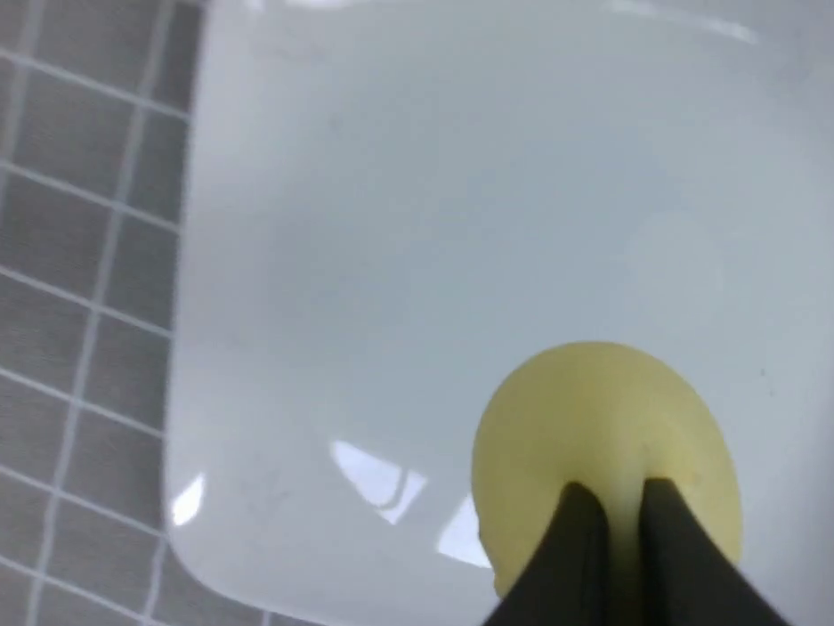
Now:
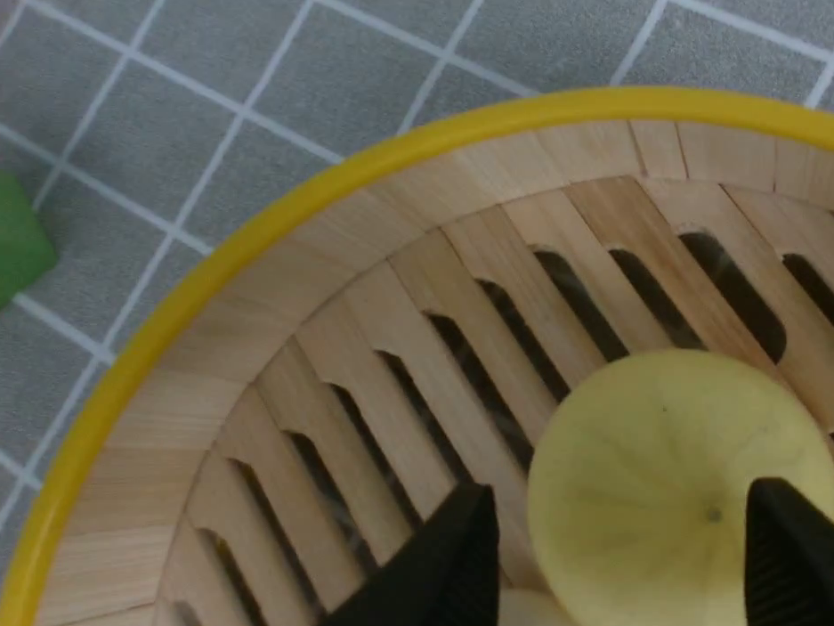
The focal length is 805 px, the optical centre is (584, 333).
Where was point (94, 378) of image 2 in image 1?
out of view
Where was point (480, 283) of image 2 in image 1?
out of view
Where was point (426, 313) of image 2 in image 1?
out of view
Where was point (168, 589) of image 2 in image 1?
out of view
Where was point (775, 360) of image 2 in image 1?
out of view
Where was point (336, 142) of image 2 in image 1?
out of view
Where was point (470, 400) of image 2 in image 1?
out of view
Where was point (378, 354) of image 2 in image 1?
out of view
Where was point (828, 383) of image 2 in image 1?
out of view
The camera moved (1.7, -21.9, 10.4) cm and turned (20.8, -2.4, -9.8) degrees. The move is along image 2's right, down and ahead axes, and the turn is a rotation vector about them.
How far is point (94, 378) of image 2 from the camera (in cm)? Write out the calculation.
Same point in image 1: out of view, so can't triangulate
Depth ≈ 24.0 cm
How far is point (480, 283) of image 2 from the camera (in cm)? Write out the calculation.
Same point in image 1: out of view, so can't triangulate
Depth ≈ 19.1 cm
